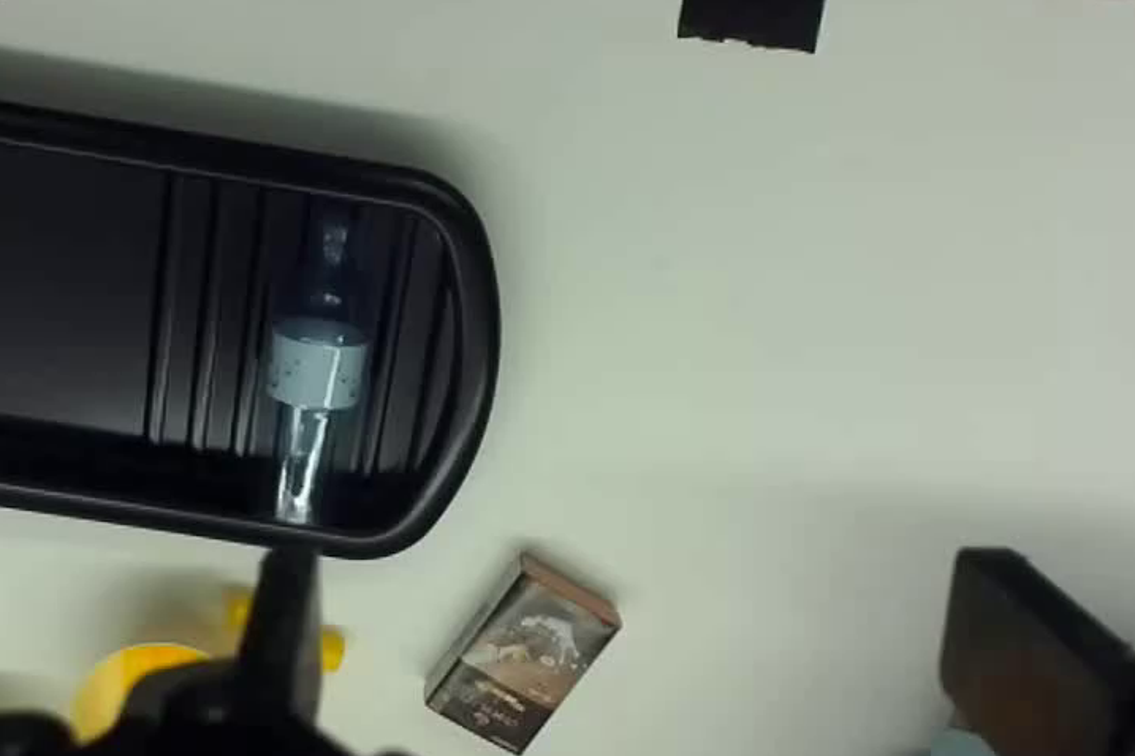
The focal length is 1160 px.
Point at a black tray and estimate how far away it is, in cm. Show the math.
Position in the image: (35, 293)
Edge pixels: (115, 522), (174, 131)
Size in pixels = sqrt((174 - 115)^2 + (522 - 131)^2) = 395 px
Real size ≈ 15.0 cm
Distance = focal length * real size / size in pixels = 1160 * 15.0 / 395 = 44.1 cm
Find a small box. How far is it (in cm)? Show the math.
Position in the image: (524, 655)
Edge pixels: (466, 729), (578, 579)
Size in pixels = sqrt((578 - 466)^2 + (729 - 579)^2) = 187 px
Real size ≈ 8.0 cm
Distance = focal length * real size / size in pixels = 1160 * 8.0 / 187 = 49.6 cm
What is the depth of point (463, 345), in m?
0.427
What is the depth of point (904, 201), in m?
0.429
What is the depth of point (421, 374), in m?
0.446
